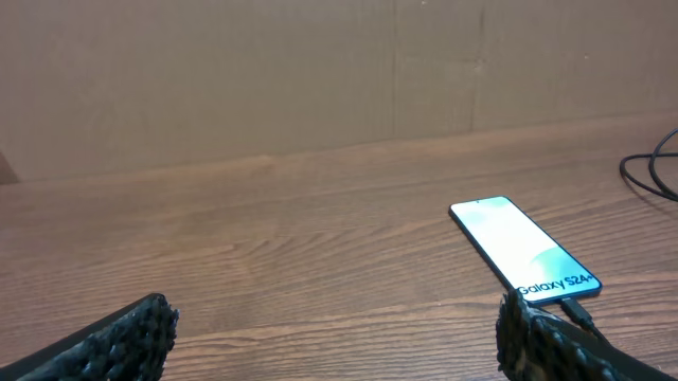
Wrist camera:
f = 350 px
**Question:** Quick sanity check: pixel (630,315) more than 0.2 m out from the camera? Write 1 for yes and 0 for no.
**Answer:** 1

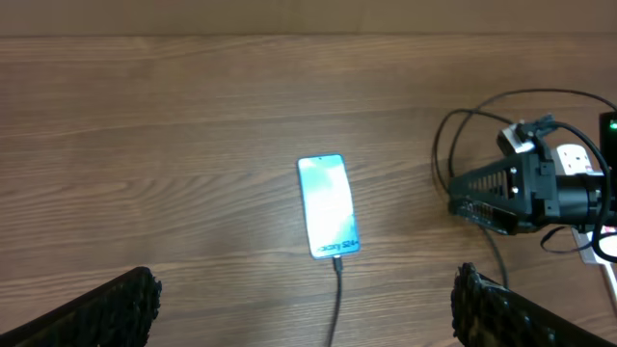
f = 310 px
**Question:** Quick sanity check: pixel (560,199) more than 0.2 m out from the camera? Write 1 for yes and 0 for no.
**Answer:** 1

